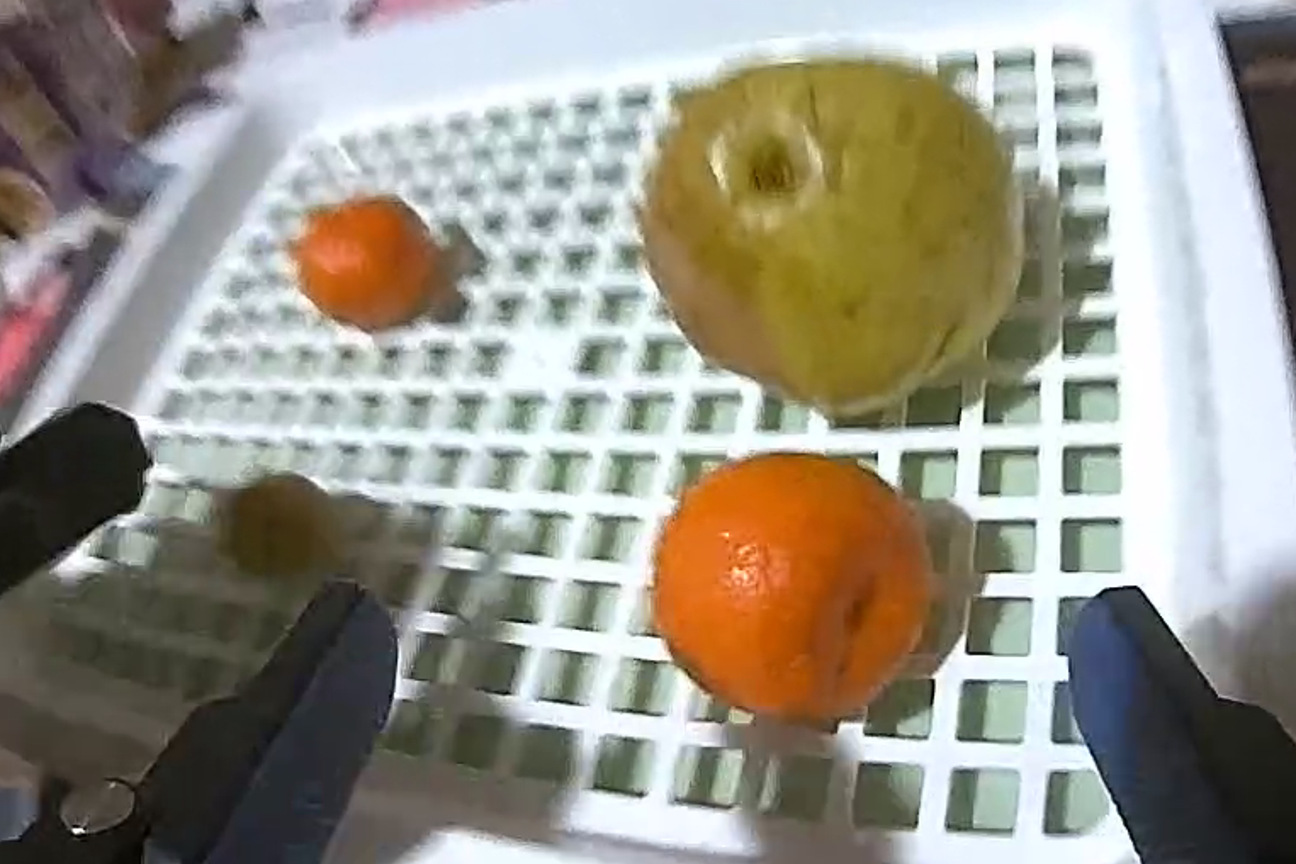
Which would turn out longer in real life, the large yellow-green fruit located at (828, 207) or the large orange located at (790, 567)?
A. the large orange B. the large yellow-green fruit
B

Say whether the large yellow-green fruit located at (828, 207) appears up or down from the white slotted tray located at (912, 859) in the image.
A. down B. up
B

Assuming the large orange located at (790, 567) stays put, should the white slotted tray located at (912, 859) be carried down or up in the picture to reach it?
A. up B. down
A

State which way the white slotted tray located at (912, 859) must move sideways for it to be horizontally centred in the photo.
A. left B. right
A

